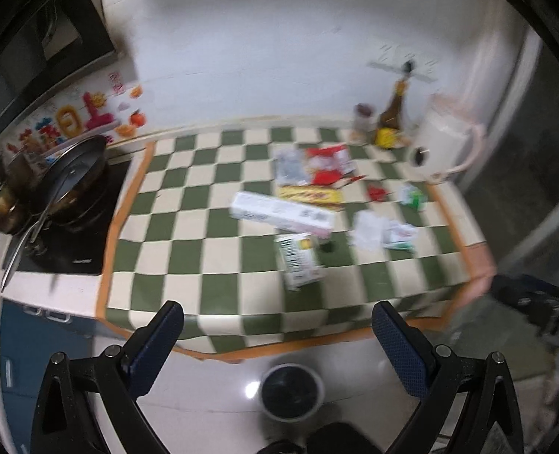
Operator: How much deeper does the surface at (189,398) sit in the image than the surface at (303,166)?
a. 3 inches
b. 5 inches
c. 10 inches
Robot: c
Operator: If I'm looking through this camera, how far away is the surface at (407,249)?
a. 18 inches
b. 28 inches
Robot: a
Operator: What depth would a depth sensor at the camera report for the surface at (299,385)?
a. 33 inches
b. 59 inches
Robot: a
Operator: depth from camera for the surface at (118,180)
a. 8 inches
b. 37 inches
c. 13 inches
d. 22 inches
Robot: d
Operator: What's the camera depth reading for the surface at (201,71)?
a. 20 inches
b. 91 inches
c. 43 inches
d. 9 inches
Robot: a
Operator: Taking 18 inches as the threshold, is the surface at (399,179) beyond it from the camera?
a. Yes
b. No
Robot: a
